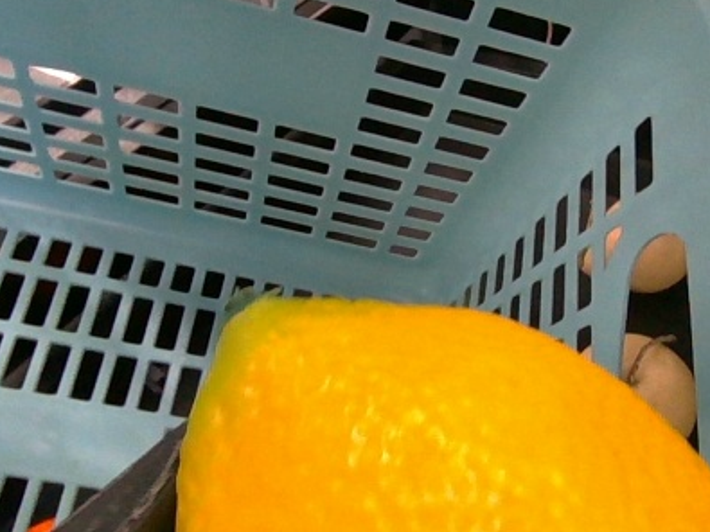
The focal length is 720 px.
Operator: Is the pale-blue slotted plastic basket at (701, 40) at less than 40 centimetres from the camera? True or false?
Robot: True.
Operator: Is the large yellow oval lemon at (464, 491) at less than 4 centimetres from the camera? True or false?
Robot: False.
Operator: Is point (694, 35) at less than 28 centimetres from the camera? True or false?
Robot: True.
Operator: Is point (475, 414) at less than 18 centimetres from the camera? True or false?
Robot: True.
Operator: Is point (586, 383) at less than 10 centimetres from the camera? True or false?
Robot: True.
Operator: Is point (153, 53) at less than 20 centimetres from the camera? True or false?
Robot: False.
